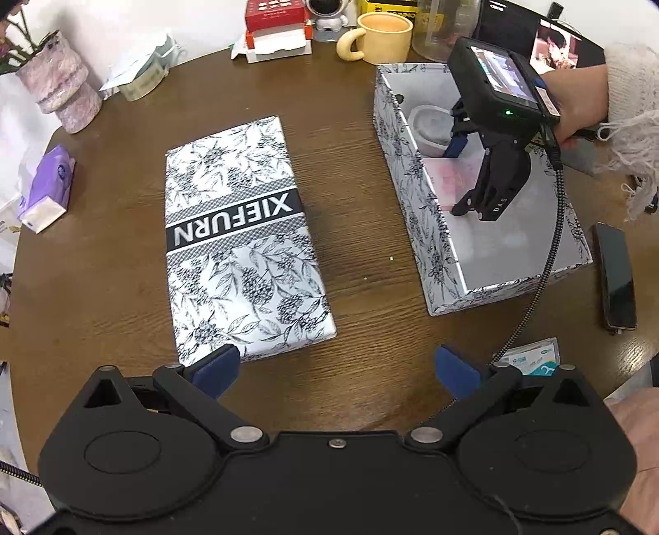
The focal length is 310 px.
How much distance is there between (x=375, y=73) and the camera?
41.9cm

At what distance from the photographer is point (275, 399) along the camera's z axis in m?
0.289

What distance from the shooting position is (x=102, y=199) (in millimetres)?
364

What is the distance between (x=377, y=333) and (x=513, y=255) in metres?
0.188

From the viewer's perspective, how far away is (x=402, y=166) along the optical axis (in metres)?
0.310

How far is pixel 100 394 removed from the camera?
6.9 centimetres

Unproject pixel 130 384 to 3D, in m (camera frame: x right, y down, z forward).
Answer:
(-0.066, 0.036, 0.078)

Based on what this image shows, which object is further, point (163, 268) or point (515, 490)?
point (163, 268)

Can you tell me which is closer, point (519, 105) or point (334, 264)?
point (519, 105)

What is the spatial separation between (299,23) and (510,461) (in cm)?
57.4

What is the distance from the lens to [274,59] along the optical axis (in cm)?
44.1

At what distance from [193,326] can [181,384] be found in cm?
20.9

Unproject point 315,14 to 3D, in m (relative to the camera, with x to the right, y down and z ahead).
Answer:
(-0.035, -0.460, 0.396)

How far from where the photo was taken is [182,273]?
0.932 feet

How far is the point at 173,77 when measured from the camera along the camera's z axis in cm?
44.4

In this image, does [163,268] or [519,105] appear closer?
[519,105]

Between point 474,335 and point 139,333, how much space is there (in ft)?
1.248

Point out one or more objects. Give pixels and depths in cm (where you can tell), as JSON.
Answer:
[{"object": "pink carton", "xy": [446, 176], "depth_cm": 34.5}, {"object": "XIEFURN box lid", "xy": [243, 238], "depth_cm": 29.2}, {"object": "small packet", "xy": [531, 358], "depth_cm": 27.3}, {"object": "purple tissue pack", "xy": [47, 187]}, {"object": "dark phone", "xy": [615, 275]}, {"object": "yellow mug", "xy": [385, 37], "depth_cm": 36.3}]
